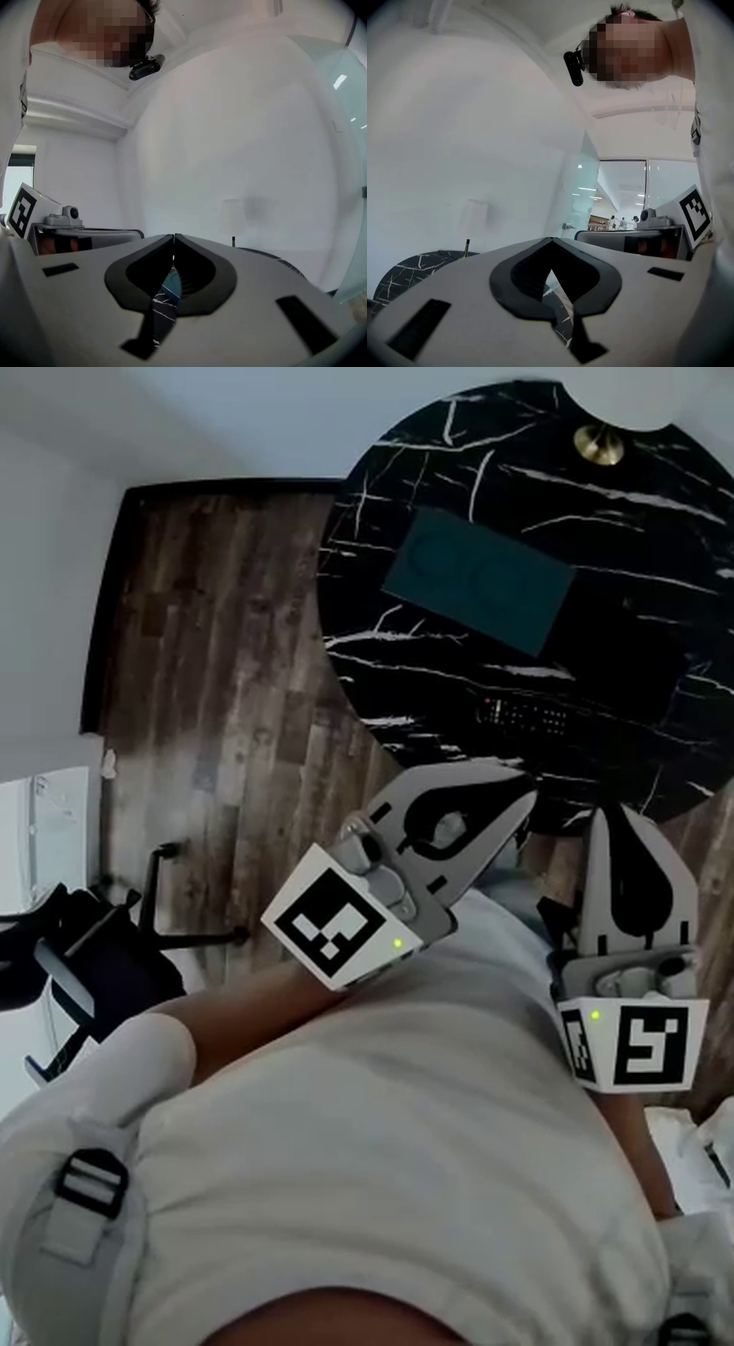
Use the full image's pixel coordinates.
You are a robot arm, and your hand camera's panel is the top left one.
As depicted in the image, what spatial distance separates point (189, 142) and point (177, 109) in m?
0.345

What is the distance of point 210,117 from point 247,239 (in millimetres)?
918

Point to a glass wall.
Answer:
(364, 158)

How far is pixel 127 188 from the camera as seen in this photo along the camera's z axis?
1283mm

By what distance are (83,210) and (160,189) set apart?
0.972 metres

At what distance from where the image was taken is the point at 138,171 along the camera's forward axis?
115.8 cm

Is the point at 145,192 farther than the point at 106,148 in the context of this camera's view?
No

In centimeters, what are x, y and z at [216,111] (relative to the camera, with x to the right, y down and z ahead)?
(25.0, -53.5, 71.6)

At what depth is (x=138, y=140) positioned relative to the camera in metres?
1.139

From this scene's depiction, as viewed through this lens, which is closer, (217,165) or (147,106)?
(217,165)

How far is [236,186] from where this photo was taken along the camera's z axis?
689 mm

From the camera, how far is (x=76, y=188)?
0.915 metres

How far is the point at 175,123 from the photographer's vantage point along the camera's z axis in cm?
89.2

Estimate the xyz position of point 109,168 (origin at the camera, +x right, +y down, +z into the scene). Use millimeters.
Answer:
(-1026, -204, 1309)

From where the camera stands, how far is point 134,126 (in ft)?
3.870

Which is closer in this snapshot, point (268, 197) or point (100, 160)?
point (268, 197)

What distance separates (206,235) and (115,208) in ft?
4.052

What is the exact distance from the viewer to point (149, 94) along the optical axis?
3.446ft
